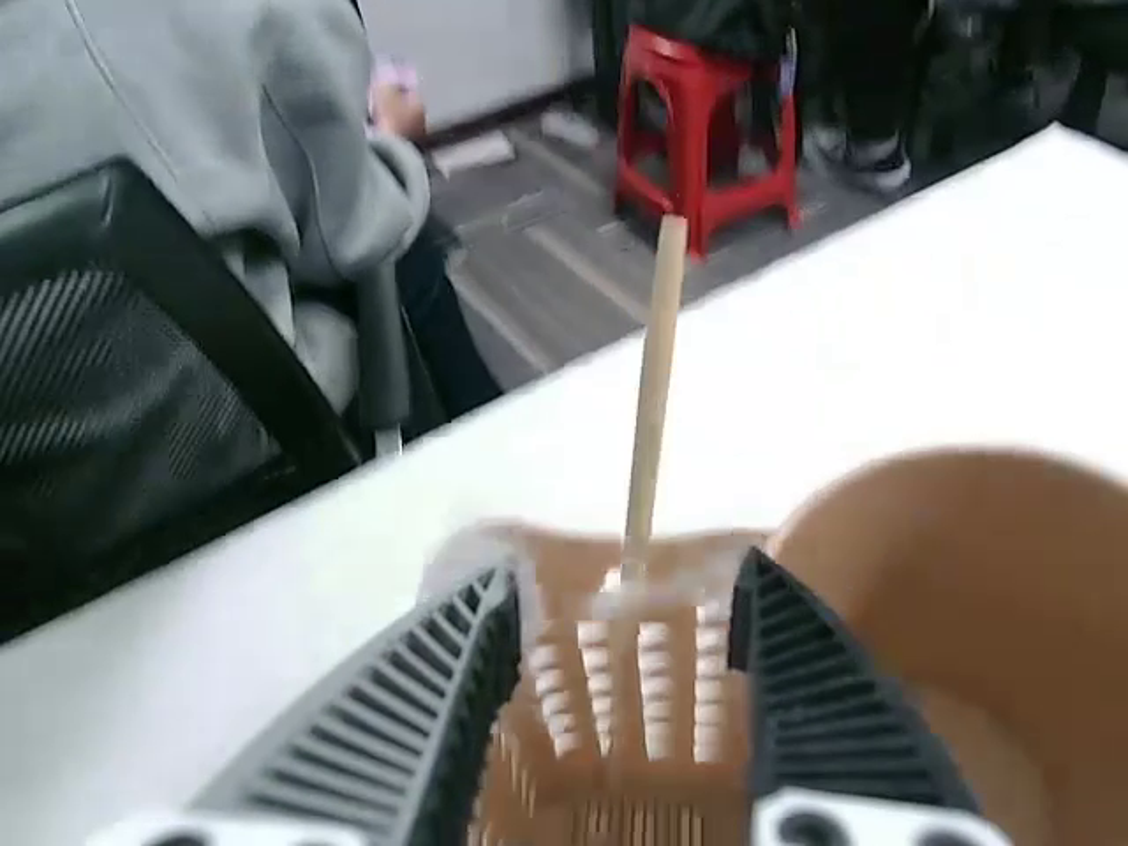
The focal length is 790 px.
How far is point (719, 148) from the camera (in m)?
1.804
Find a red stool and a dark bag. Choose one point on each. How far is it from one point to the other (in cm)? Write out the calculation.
Red stool: at (698, 83), depth ~ 155.2 cm
Dark bag: at (730, 27), depth ~ 150.7 cm
Difference across the image ~ 10.1 cm
Depth difference = 155.2 - 150.7 = 4.5 cm
Total distance = sqrt(difference across the image**2 + depth difference**2) = sqrt(10.1**2 + 4.5**2) = 11.1 cm
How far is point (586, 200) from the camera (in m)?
1.934
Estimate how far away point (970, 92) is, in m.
2.034
